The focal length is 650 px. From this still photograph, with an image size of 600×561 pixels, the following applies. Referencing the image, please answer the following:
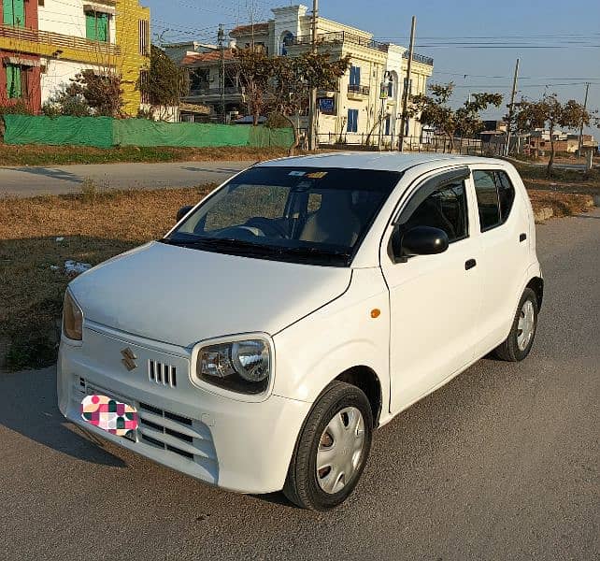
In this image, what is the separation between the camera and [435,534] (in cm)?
310

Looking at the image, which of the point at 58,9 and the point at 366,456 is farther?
the point at 58,9

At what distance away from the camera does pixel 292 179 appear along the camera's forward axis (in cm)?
443

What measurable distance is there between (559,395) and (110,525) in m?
3.37

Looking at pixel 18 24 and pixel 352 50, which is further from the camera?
pixel 352 50

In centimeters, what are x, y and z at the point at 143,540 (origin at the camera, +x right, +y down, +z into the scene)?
(-72, 120, 298)

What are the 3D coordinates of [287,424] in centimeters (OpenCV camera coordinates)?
(-6, 63, 284)

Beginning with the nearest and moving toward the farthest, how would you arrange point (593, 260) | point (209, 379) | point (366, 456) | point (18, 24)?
point (209, 379), point (366, 456), point (593, 260), point (18, 24)

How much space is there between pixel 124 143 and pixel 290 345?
109ft

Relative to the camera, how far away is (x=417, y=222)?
398 centimetres

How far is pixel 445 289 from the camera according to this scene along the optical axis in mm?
3969

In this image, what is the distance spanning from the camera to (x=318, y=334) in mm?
2973

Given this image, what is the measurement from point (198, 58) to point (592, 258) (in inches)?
2552

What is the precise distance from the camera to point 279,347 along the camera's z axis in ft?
9.23

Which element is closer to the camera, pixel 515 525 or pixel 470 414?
pixel 515 525

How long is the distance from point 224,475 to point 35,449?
1523 millimetres

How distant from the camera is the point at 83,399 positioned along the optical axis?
3.28 m

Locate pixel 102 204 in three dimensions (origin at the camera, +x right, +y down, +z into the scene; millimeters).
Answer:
(-3758, -1448, 12266)

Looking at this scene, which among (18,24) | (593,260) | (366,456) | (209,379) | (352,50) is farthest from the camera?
(352,50)

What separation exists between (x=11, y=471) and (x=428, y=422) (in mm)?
2565

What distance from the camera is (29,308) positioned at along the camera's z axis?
561cm

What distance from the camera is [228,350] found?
2.86 m

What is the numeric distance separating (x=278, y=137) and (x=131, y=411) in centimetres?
4079
